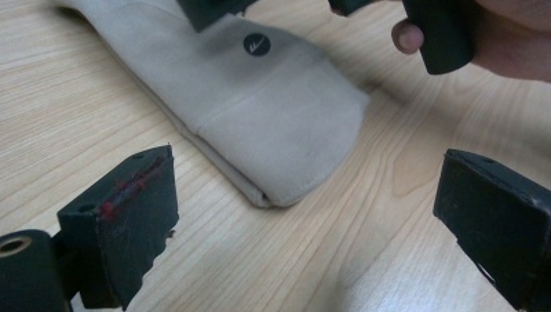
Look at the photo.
Figure out whether the spot at pixel <215, 79> or the spot at pixel <463, 116> is nearer the camera.
spot at pixel <215, 79>

Estimate how far from the lens the spot at pixel <130, 101> is. Answer in mm. A rough figure will do.
168

How far into the scene is the spot at pixel <263, 156>, counting from the camera? Answer in mm. A rough figure will do.
140

How far is the spot at pixel <444, 29> from me, looking through this camera? Answer in mm. A rough figure will do.
151

In this image, is the spot at pixel <256, 185> over 270mm away from the camera? (Y/N)
N

What is the depth value of the spot at pixel <441, 300>? Answer in mm. A rough figure will do.
119

The spot at pixel <444, 29> and the spot at pixel <130, 101>: distance? Answer in mm. A rough figure will do.
172

